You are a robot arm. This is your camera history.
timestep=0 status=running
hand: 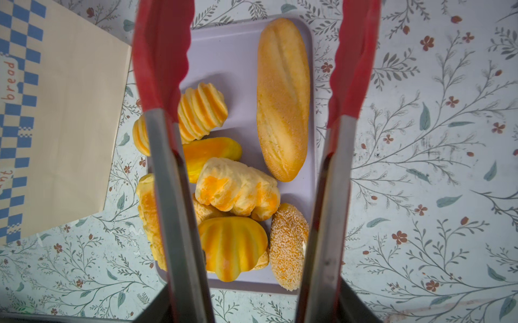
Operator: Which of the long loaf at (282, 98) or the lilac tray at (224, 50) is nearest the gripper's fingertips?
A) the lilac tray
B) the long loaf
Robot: B) the long loaf
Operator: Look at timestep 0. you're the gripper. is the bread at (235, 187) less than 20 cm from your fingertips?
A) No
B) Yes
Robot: B) Yes
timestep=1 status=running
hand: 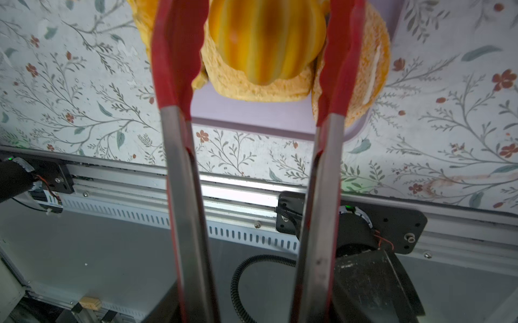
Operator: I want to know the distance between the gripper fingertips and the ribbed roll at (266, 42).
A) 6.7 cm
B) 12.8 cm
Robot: B) 12.8 cm
